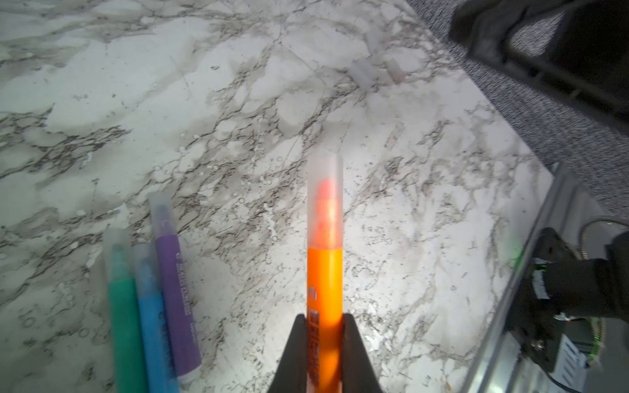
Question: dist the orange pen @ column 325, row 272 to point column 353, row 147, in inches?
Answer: 8.6 in

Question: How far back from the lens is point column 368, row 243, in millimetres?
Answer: 242 mm

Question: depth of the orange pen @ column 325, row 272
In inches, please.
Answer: 3.4 in

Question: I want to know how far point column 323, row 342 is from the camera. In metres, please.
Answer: 0.083 m

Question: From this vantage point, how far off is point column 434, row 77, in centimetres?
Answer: 40.4 cm

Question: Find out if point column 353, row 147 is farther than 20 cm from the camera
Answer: yes

